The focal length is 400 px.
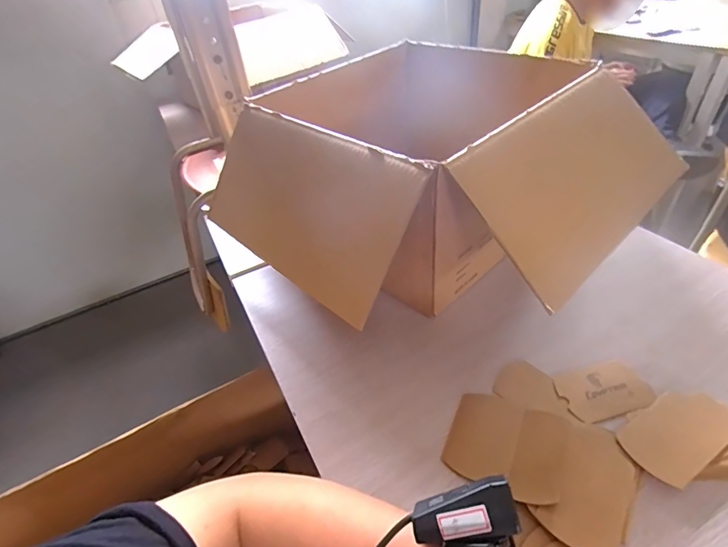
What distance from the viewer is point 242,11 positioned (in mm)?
1303

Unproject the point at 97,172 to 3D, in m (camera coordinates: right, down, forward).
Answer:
(-0.798, -0.303, 1.201)

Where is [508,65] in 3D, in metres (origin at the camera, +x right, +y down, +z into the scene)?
(0.238, -0.343, 0.672)

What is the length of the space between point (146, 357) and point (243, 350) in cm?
39.0

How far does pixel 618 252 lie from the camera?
58.8cm

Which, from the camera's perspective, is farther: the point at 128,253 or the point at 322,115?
the point at 128,253

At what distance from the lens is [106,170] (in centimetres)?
119.9

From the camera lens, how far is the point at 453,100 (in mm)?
718

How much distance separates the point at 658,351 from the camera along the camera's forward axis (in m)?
0.467

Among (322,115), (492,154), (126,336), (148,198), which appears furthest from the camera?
(126,336)

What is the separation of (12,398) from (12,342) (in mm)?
227

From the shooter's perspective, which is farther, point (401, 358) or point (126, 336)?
point (126, 336)

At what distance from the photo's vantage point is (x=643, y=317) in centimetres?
51.0

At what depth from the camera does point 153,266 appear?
171.1 cm

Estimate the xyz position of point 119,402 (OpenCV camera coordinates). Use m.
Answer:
(-0.976, 0.514, 1.598)

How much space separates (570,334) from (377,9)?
1.850m

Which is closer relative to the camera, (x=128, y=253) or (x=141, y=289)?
(x=128, y=253)

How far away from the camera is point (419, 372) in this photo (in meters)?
0.486

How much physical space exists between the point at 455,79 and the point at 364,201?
0.403 m

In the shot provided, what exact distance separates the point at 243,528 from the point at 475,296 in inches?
15.36

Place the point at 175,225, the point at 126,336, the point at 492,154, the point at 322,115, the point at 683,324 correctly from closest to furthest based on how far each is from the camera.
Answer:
1. the point at 492,154
2. the point at 683,324
3. the point at 322,115
4. the point at 175,225
5. the point at 126,336

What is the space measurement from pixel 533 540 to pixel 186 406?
666 millimetres

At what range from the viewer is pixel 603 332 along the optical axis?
1.617 ft
